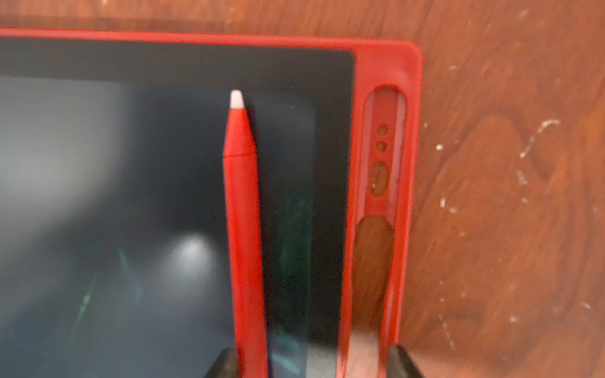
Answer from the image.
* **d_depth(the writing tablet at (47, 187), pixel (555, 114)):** 2.7 cm
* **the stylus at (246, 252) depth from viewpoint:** 9.3 cm
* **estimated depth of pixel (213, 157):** 9.1 cm
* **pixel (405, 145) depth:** 8.2 cm
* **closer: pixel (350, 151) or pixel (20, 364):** Pixel (350, 151)
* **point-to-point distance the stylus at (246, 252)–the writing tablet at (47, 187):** 6.0 cm
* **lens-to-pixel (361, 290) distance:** 9.6 cm
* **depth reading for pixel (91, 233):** 10.5 cm
